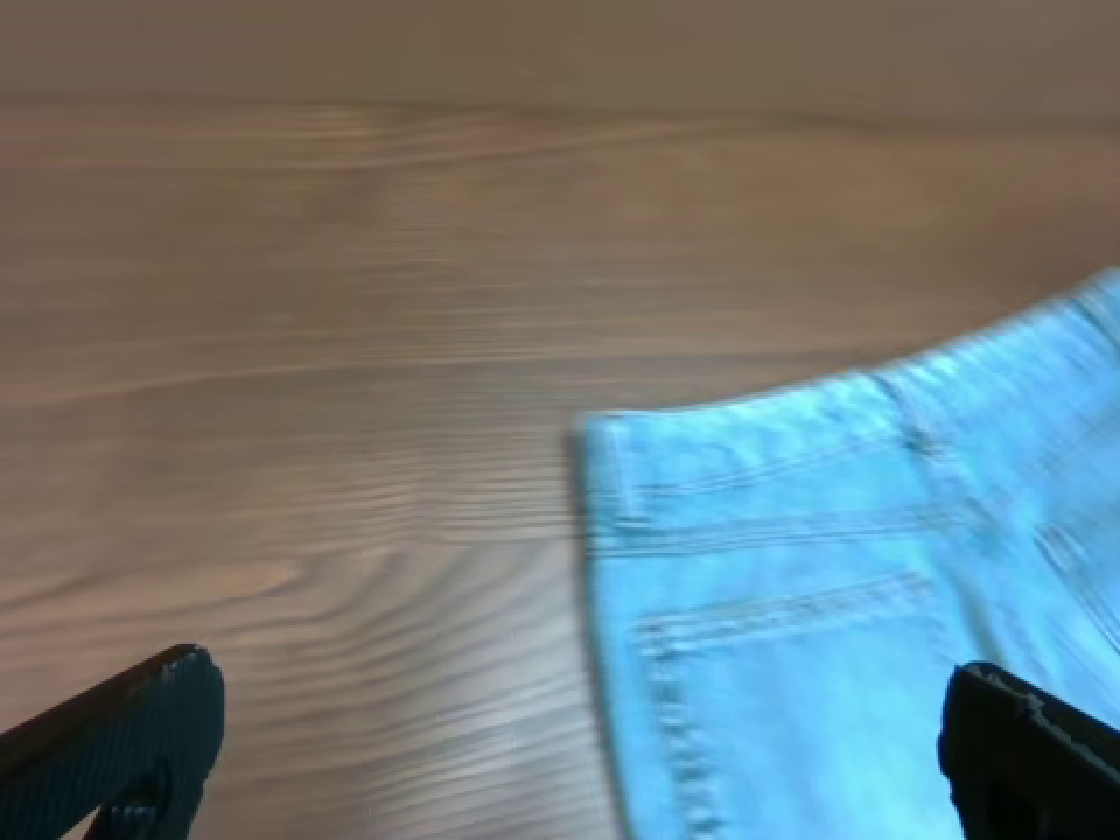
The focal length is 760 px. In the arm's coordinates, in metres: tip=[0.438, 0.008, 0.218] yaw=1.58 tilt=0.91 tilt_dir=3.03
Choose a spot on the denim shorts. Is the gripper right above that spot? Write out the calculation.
Denim shorts: at (1030, 500)
Spot straight below the gripper: (498, 752)
Offset right in the picture ≈ 0.261 m
Offset up in the picture ≈ 0.119 m
Picture right, in the arm's axes = (cos(yaw), sin(yaw)) = (cos(1.58), sin(1.58)) = (-0.009, 1.000)
Picture up, in the arm's axes = (-sin(yaw), cos(yaw)) = (-1.000, -0.009)
Move = offset right × picture right + offset up × picture up = 0.261 × (-0.009, 1.000) + 0.119 × (-1.000, -0.009) = (-0.121, 0.260) m
New position = tip + move = (0.438, 0.008) + (-0.121, 0.260) = (0.317, 0.268) m
Distance to move = √((-0.121)² + 0.260²) = 0.287 m
Lined up (within 0.02 m)? 0.287 ≥ 0.02, so no
